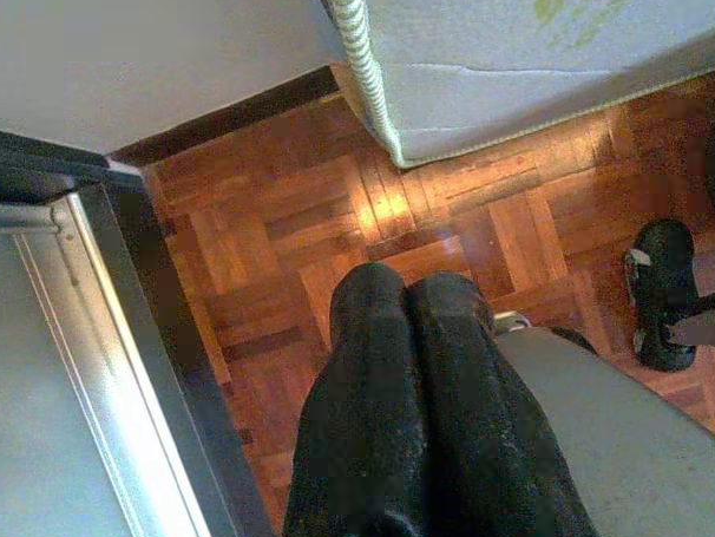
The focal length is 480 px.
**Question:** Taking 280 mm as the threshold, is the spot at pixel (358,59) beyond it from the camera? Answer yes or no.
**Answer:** no

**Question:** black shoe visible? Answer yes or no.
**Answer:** yes

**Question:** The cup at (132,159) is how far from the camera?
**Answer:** not visible

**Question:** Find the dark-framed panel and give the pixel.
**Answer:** (94,375)

